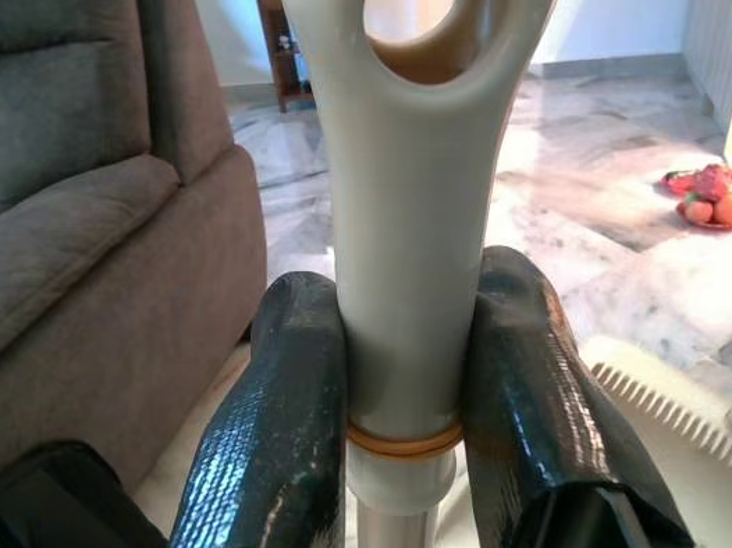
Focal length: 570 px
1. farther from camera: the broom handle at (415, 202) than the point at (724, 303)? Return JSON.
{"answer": false}
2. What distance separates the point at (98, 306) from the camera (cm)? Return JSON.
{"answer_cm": 79.7}
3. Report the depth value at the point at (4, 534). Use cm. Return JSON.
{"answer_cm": 57.0}
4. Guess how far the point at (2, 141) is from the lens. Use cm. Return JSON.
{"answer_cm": 85.6}
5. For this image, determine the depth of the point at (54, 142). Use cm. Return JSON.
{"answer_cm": 84.7}
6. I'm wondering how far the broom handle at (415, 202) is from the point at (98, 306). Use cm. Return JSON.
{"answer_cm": 82.5}
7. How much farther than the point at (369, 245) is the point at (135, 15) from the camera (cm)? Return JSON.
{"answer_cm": 80.1}
